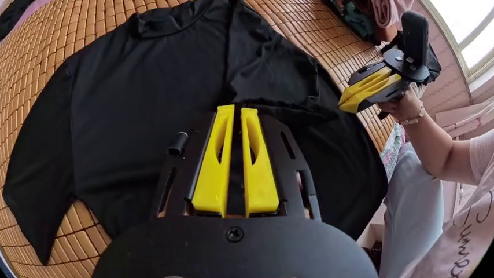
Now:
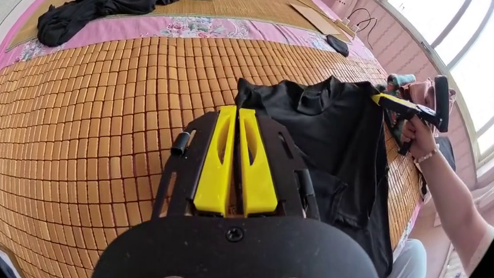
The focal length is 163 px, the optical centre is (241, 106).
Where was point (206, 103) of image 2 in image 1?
[97, 11]
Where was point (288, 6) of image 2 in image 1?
out of view
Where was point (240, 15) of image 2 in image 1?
out of view
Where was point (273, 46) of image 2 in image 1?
out of view
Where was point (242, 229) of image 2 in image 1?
on the gripper
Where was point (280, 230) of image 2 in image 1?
on the gripper
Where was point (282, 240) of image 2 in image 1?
on the gripper
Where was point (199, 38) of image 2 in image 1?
out of view
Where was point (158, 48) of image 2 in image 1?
out of view
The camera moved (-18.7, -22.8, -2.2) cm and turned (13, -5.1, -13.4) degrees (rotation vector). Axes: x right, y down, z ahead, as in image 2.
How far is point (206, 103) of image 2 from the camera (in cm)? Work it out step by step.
Match in image 1: (97, 11)
Lens distortion: too large to triangulate
Depth by eye ~ 36.3 cm
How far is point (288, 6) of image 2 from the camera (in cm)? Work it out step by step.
Match in image 1: out of view, so can't triangulate
Depth by eye ~ 89.9 cm
